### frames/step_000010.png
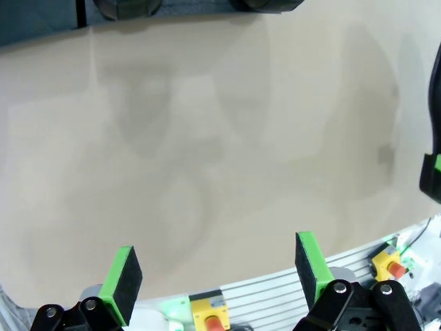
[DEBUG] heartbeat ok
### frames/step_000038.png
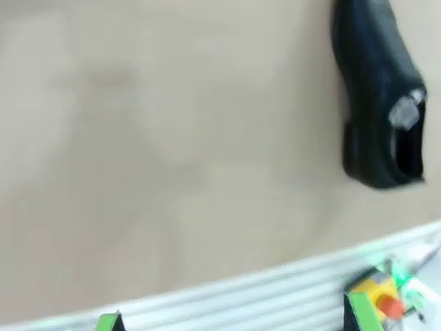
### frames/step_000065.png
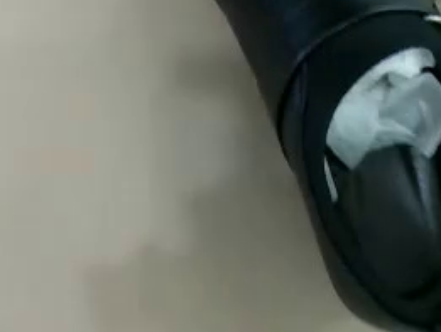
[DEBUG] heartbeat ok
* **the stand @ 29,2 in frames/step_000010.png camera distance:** 8.5 inches
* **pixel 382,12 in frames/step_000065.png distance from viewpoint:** 7.9 inches
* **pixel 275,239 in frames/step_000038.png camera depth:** 18.0 inches
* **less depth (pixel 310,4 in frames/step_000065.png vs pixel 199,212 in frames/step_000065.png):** pixel 310,4 in frames/step_000065.png
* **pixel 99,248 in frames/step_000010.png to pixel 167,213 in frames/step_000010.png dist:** 4.5 inches
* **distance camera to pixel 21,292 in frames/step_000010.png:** 14.1 inches
